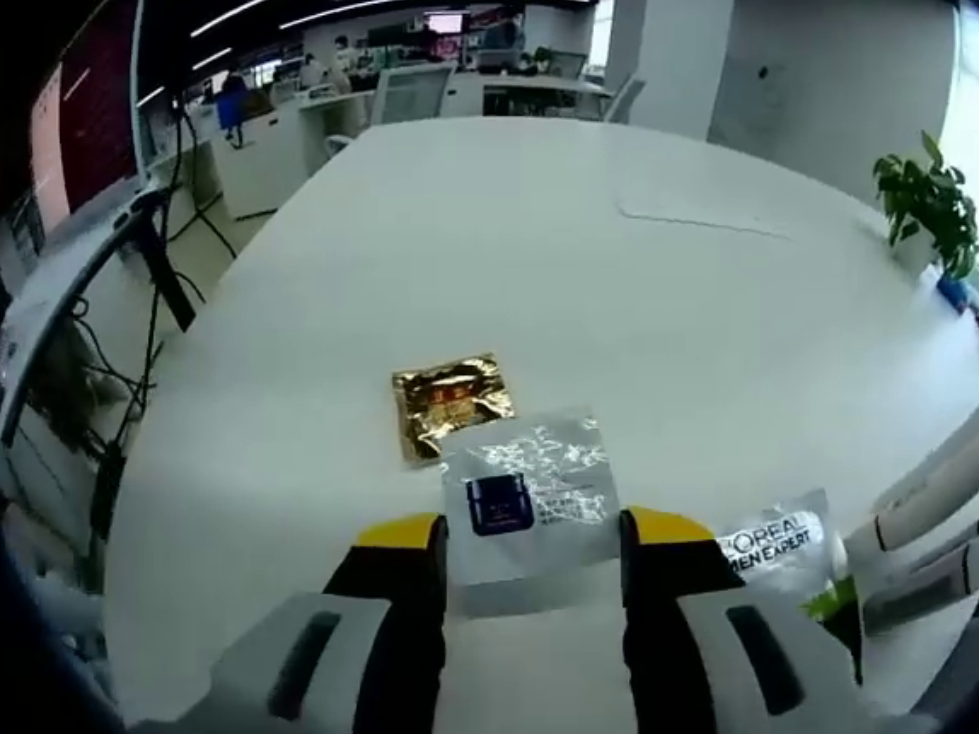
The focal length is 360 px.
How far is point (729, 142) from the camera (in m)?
2.637
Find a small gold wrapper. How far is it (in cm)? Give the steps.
Pixel: (457, 395)
Edge pixels: (400, 419), (509, 396)
Span in the image = sqrt((509 - 400)^2 + (419 - 396)^2) = 111 px
True span ≈ 6.2 cm
Distance = focal length * true span / span in the image = 360 * 6.2 / 111 = 20.1 cm
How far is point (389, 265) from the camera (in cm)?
28.8
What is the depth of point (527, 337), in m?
0.238
